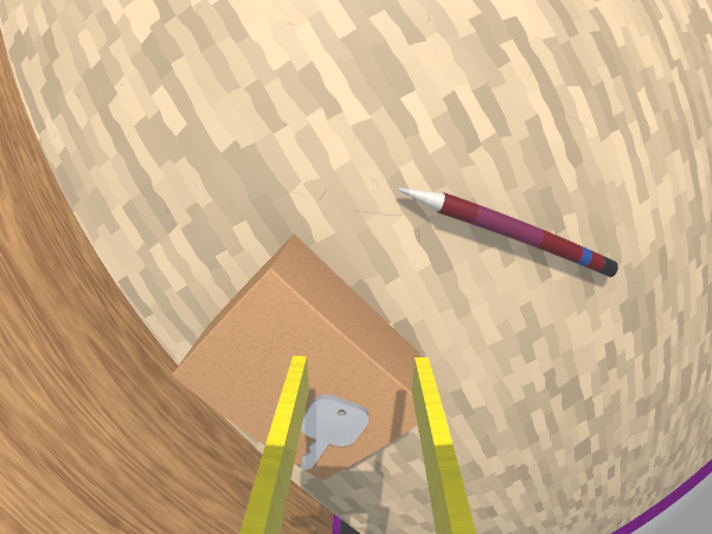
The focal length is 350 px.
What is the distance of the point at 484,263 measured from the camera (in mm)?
180

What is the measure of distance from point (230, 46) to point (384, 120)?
0.287ft

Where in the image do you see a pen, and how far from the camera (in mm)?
(513,230), 163 mm

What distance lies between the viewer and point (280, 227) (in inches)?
6.84

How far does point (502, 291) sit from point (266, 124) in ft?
0.508

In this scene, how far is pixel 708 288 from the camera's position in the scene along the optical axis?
0.615ft

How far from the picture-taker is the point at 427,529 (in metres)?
0.272

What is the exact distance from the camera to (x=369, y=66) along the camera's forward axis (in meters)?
0.147

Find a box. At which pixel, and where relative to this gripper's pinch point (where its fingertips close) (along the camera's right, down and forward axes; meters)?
(317, 330), offset (-0.016, -0.010, 0.024)

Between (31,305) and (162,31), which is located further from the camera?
(31,305)

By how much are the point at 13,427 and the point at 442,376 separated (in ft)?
1.478

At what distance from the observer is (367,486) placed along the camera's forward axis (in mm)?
243

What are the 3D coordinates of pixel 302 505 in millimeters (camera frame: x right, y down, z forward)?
(-116, 517, 626)

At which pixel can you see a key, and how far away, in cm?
[331, 426], 14.6 cm

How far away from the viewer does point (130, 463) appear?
1.149 ft

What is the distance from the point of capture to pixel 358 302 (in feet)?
0.576

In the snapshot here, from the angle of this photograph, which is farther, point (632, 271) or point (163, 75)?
point (632, 271)

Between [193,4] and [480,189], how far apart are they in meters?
0.182

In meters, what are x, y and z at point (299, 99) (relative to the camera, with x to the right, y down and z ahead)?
(-0.027, -0.081, 0.153)

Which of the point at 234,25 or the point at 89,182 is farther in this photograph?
the point at 89,182
